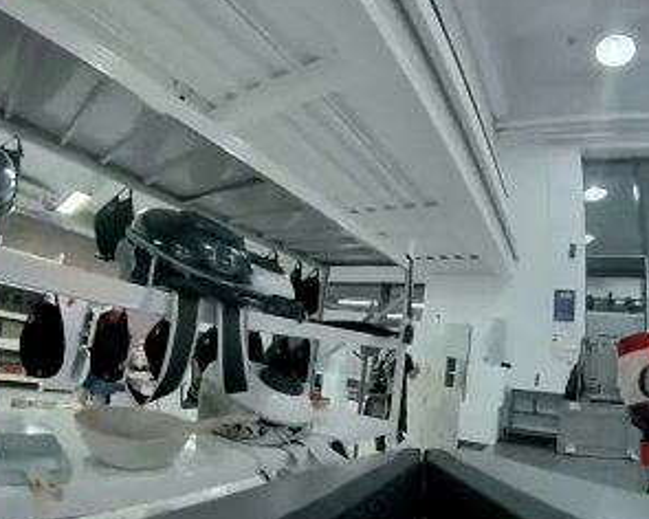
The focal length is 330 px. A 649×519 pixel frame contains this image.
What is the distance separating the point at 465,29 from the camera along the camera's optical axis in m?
3.383

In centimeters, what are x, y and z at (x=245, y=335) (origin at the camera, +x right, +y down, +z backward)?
(-20.1, 18.6, -84.1)

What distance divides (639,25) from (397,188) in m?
3.717

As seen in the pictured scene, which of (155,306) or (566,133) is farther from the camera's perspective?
(566,133)

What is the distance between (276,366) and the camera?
5.786ft

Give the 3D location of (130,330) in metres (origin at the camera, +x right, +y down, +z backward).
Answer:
(-0.715, 0.243, -1.190)

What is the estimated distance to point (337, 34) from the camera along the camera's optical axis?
53.37 inches

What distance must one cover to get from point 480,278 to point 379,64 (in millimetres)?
3854

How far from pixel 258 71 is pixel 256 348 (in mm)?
1625

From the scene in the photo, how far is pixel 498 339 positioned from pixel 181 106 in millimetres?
4461

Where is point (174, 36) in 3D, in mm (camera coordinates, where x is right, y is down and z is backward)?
(-922, -1278, -1789)

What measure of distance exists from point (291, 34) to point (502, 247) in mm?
3075

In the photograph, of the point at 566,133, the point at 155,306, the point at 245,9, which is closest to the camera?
the point at 155,306

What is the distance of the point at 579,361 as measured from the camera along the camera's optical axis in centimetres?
332.0

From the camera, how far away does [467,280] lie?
4.619 m

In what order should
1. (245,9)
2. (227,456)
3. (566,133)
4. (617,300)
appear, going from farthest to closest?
(566,133)
(617,300)
(245,9)
(227,456)

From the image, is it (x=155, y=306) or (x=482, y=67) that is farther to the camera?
(x=482, y=67)

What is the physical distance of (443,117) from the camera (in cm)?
186.1

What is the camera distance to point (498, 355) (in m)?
3.963

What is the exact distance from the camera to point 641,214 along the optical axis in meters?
3.538

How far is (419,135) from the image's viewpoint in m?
1.887

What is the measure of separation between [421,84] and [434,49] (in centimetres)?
21.9

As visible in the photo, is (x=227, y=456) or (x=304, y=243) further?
(x=304, y=243)
